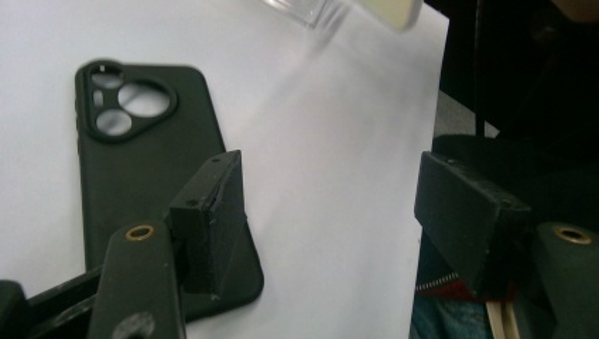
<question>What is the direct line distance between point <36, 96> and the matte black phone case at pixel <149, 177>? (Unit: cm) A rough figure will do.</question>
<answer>9 centimeters.</answer>
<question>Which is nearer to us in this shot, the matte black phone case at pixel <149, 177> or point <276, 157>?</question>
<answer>The matte black phone case at pixel <149, 177>.</answer>
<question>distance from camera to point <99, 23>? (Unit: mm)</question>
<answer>222 millimeters.</answer>
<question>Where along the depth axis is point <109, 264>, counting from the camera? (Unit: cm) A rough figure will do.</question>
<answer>6 centimeters.</answer>
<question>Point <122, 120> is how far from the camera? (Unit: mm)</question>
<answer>178 millimeters.</answer>
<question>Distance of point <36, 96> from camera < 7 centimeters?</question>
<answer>No.</answer>
